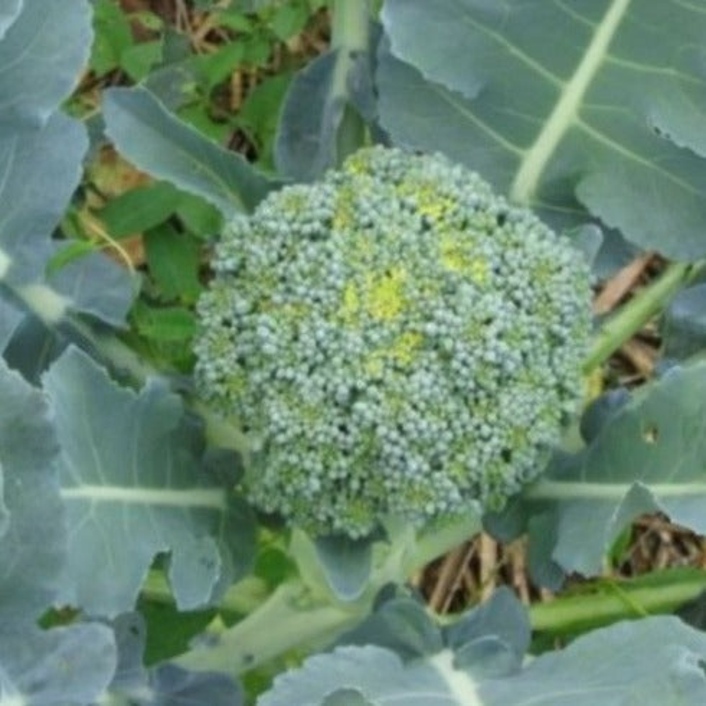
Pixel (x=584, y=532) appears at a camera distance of 1.114 metres.
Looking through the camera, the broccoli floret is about 1.097 metres away.
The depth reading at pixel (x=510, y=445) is 1.118 metres.
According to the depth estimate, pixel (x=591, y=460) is 1.133 metres from the camera.
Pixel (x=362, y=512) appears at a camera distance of 1.123 metres.
